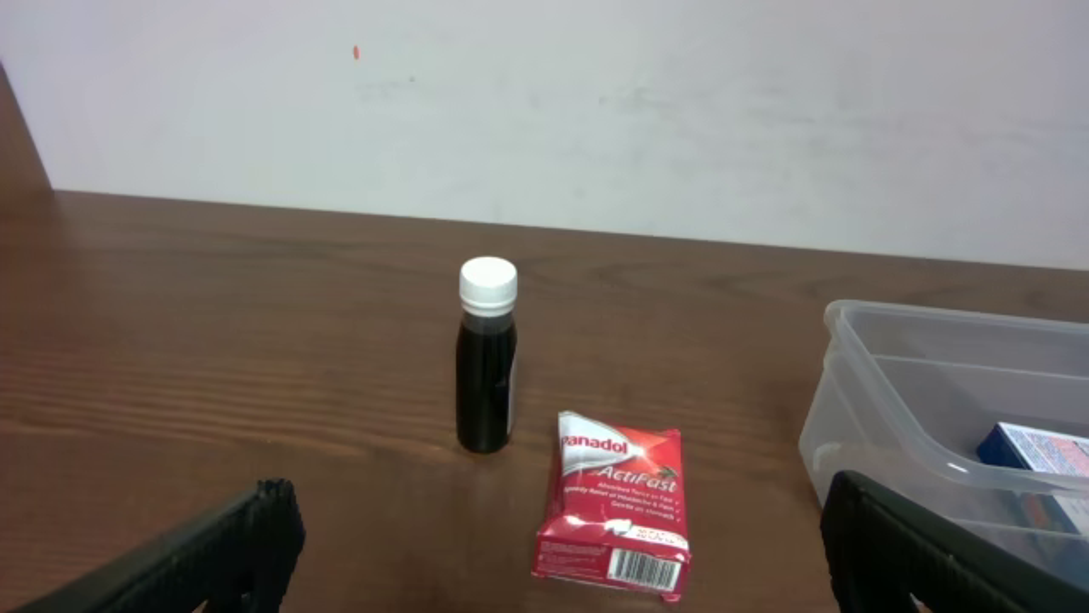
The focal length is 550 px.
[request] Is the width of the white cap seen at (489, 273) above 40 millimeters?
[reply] nope
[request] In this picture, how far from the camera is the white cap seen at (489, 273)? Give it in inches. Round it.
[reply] The depth is 11 inches.
